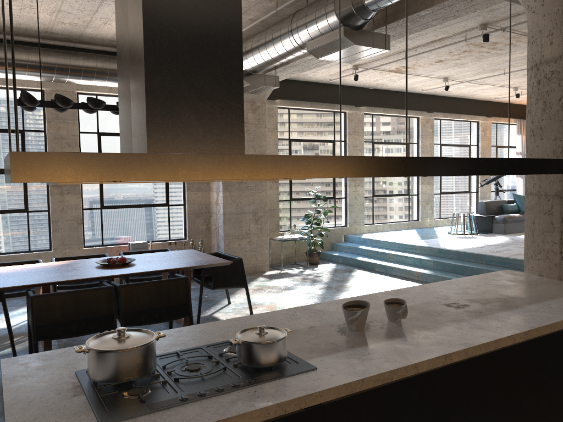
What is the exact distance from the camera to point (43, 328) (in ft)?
13.8

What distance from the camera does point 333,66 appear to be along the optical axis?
8570mm

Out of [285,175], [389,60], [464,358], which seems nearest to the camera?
[285,175]

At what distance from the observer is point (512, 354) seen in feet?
7.53

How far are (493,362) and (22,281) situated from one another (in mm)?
4283

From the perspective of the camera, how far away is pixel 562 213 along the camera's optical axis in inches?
134

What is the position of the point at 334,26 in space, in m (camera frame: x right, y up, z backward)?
(0.53, 1.88, -4.97)

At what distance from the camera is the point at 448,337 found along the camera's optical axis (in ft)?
7.43

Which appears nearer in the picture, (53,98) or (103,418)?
(103,418)

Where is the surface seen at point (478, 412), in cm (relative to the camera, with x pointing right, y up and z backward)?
(88, -91, -219)

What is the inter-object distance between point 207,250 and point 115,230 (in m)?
1.69

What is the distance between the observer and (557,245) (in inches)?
135

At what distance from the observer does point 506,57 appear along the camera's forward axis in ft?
26.6

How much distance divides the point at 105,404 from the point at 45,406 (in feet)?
0.66

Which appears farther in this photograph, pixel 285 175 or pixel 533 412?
pixel 533 412

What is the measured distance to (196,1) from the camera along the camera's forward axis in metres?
1.75

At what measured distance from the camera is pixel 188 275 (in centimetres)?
558

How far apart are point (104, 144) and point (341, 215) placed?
16.9 feet

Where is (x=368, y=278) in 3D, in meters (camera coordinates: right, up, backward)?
(1.48, -1.14, -8.26)

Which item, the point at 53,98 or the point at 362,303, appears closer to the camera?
the point at 362,303

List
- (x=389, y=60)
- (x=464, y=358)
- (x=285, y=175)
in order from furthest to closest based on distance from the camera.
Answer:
(x=389, y=60) > (x=464, y=358) > (x=285, y=175)

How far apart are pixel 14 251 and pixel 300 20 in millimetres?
5553

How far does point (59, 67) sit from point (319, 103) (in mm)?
5099
